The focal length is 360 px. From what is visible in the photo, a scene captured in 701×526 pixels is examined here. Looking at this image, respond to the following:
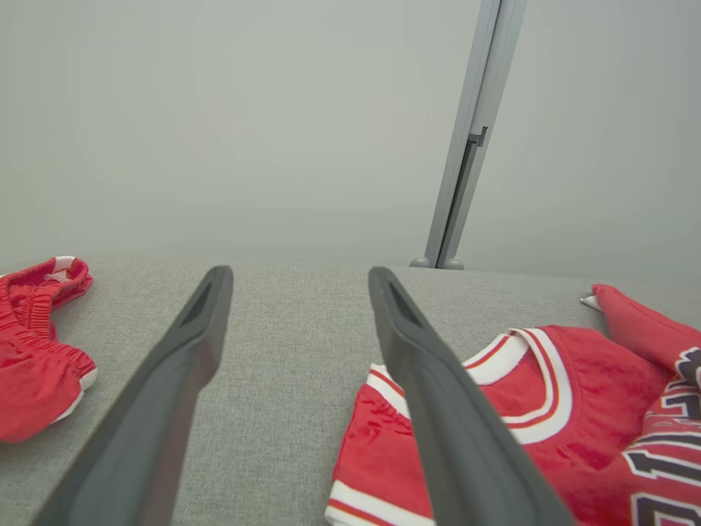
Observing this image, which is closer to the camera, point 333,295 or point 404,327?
point 404,327

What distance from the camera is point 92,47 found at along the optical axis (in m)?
0.518

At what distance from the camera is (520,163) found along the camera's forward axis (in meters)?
0.677

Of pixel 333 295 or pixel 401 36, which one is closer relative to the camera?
pixel 333 295

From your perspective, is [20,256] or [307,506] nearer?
[307,506]

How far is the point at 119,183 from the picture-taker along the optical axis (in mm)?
625

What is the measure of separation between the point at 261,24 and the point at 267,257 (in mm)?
411

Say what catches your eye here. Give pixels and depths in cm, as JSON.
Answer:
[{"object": "jersey collar", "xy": [531, 380], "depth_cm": 27.2}]

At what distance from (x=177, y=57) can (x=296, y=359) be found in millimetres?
547

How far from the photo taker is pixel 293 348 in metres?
0.278

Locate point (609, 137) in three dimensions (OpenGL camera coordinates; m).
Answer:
(0.458, 0.223, -0.665)

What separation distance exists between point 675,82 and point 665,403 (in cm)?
66.3

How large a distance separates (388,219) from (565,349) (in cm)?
45.8

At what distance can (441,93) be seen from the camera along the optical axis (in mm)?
608

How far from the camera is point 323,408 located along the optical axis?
232 mm

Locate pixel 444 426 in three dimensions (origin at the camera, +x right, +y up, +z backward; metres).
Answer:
(0.016, -0.029, -0.066)

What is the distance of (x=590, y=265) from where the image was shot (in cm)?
78.9

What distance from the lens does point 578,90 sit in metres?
0.623
